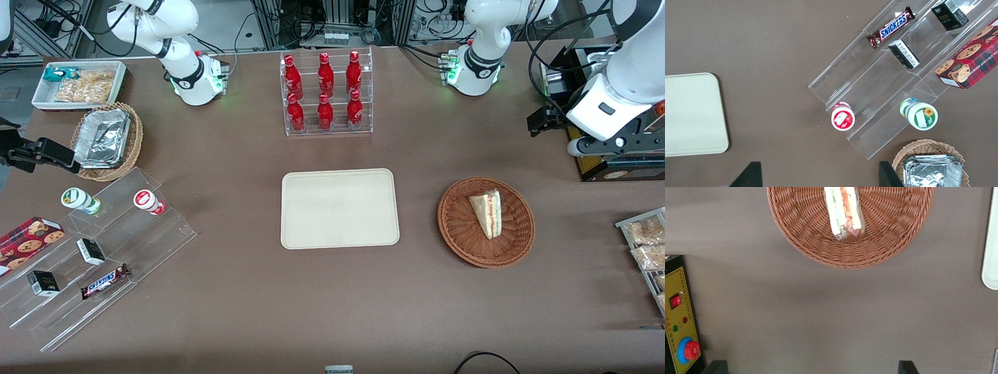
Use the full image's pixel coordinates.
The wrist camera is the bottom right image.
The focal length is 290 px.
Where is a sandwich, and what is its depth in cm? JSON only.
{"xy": [842, 197], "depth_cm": 47.5}
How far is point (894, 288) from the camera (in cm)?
61.8
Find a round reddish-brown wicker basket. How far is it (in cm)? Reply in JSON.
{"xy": [798, 224], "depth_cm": 56.1}
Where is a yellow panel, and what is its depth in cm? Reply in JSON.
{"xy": [671, 321], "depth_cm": 58.9}
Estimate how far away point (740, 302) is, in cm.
66.4
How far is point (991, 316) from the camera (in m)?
0.619
